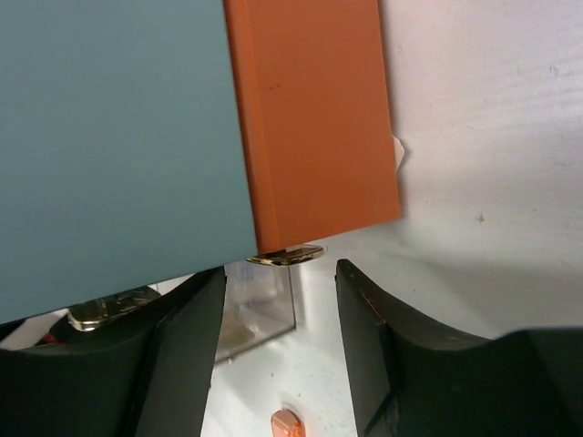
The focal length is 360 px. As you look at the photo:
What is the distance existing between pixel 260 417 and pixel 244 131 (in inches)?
10.95

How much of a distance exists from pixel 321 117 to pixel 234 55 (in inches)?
1.39

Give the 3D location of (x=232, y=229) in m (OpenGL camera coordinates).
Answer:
(-0.018, -0.003, -0.106)

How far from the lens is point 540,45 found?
0.362ft

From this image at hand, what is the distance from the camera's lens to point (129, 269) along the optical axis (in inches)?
3.45

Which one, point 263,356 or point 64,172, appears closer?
point 64,172

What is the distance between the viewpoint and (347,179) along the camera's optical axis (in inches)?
5.26

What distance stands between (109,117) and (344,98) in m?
0.081

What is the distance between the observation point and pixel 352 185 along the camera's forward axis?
0.444ft

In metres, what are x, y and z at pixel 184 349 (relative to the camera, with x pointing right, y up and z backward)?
(-0.028, -0.033, -0.092)

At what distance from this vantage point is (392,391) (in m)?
0.065

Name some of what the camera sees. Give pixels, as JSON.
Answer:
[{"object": "brass knob", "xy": [287, 255]}]

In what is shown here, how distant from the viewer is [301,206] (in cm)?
12.0

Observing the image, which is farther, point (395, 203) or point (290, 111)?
point (395, 203)

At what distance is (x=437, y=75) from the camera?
0.138 metres

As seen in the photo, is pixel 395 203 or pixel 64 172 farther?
pixel 395 203

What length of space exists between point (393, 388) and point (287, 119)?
0.083 meters

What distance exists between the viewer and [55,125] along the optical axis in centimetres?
7.8
